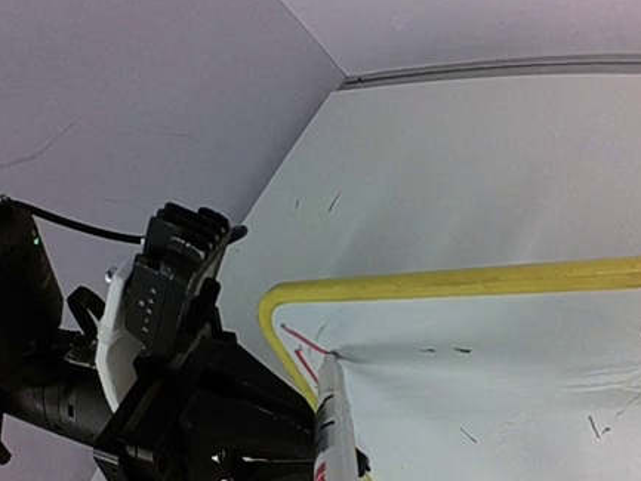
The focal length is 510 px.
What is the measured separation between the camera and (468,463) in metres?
0.166

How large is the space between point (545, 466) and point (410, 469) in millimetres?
65

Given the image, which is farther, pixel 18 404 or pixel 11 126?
pixel 11 126

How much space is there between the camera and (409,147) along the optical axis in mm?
540

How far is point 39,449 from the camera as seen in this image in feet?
1.828

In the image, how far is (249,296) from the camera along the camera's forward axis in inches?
22.50

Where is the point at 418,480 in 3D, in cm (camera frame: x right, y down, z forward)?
(4.0, 10.0, 19.4)

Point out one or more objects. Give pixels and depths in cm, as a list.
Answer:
- marker [332,474]: 10.5 cm
- board [576,415]: 12.2 cm

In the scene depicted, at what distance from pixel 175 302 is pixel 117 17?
525 millimetres

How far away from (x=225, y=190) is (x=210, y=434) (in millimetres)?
517

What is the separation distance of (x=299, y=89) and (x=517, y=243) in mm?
456

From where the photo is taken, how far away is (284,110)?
2.368ft

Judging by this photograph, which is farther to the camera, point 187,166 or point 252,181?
point 252,181

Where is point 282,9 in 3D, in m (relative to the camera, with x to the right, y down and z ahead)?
(-0.058, -0.335, 0.690)

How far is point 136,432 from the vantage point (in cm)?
18.6

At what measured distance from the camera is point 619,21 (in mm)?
401

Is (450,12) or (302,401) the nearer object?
(302,401)

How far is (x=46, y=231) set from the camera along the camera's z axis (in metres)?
0.545
